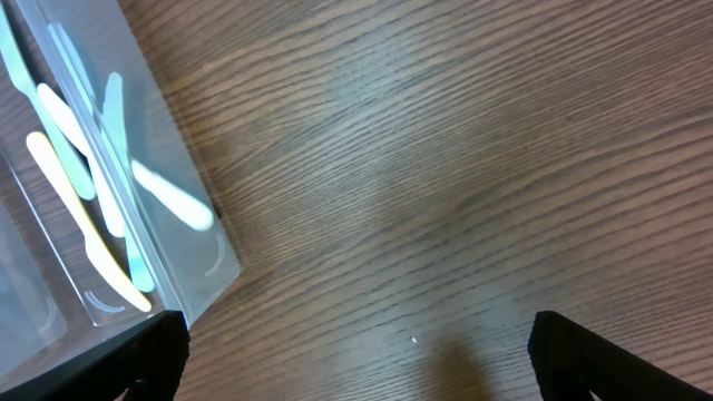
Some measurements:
The photo places the spot at x=314, y=186 at a depth of 0.276 m.
Along the camera's viewing axis, the spot at x=710, y=169 is 0.232 m out.
The depth of the spot at x=682, y=164 is 0.234 m.
The depth of the spot at x=478, y=369 is 0.278 m.
Measured point to point, the spot at x=560, y=230 and the spot at x=342, y=353 are 0.191 m apart.
